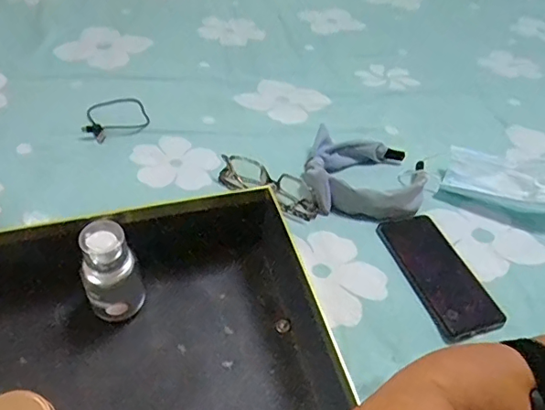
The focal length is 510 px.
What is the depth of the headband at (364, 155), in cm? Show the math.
Edge pixels: (304, 163), (422, 201)
Actual size across the view: about 15.5 cm
Apparent size = sqrt((422 - 304)^2 + (201 - 163)^2) = 124 px
Distance from the camera = focal length * actual size / apparent size = 510 * 15.5 / 124 = 63.8 cm
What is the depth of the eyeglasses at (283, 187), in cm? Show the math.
Edge pixels: (221, 169), (318, 210)
Actual size across the view: about 12.7 cm
Apparent size = sqrt((318 - 221)^2 + (210 - 169)^2) = 105 px
Distance from the camera = focal length * actual size / apparent size = 510 * 12.7 / 105 = 61.7 cm
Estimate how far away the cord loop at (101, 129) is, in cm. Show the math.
Edge pixels: (81, 129), (144, 106)
Actual size across the view: about 9.3 cm
Apparent size = sqrt((144 - 81)^2 + (129 - 106)^2) = 67 px
Distance from the camera = focal length * actual size / apparent size = 510 * 9.3 / 67 = 70.8 cm
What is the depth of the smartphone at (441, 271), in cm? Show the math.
Edge pixels: (405, 219), (477, 335)
Actual size across the view: about 14.9 cm
Apparent size = sqrt((477 - 405)^2 + (335 - 219)^2) = 137 px
Distance from the camera = focal length * actual size / apparent size = 510 * 14.9 / 137 = 55.5 cm
